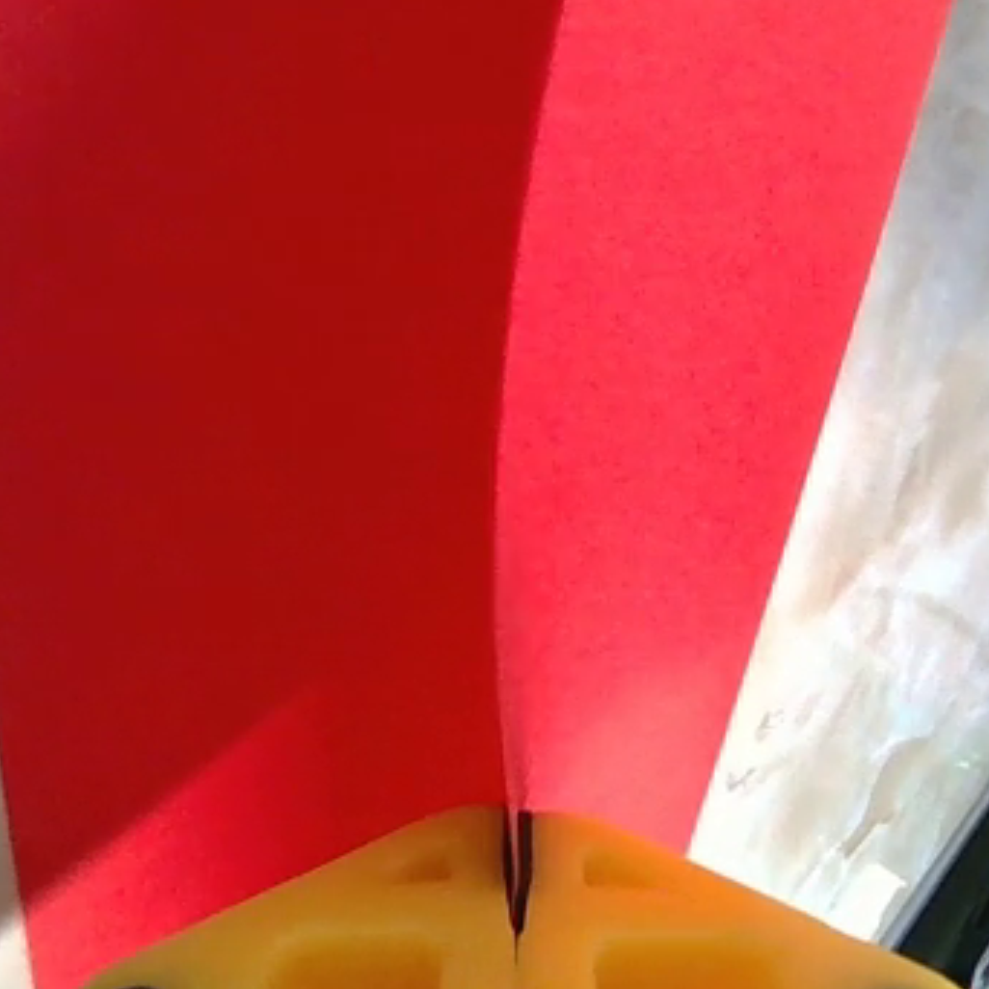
how far the red sheet at 229,7 from gripper fingers
0.070 m
